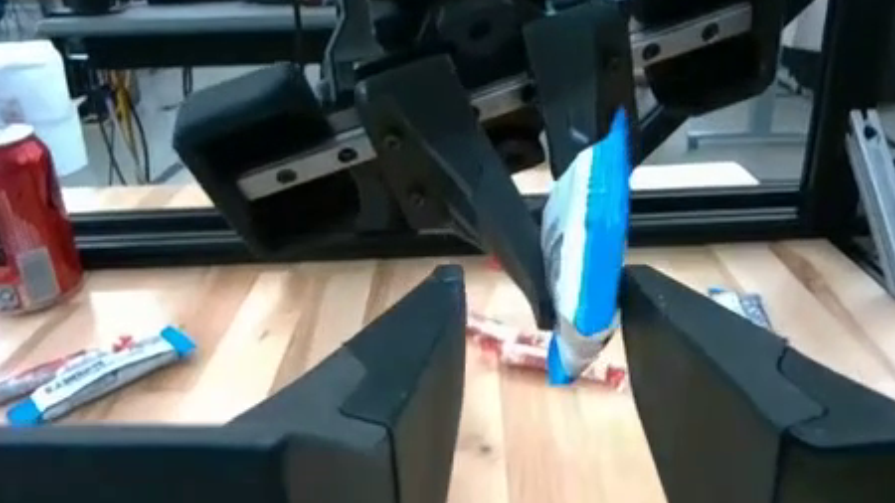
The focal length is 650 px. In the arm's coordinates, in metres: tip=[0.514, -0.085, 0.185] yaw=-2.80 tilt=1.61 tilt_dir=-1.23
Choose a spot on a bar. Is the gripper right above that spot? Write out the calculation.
Bar: pixel (587, 247)
Going straight down, the gripper lands: below the picture
Error right in the picture: about 0.010 m
Error up in the picture: about 0.018 m
Picture right, in the arm's axes = (cos(yaw), sin(yaw)) = (cos(-2.80), sin(-2.80)) = (-0.942, -0.335)
Picture up, in the arm's axes = (-sin(yaw), cos(yaw)) = (0.335, -0.942)
Move = error right * picture right + error up * picture up = 0.010 * (-0.942, -0.335) + 0.018 * (0.335, -0.942) = (-0.003, -0.020) m
New position = tip + move = (0.514, -0.085) + (-0.003, -0.020) = (0.511, -0.105) m
Length of the move = sqrt((-0.003)^2 + (-0.020)^2) = 0.02022 m
Lined up (within 0.02 m)? 0.02022 >= 0.02, so no
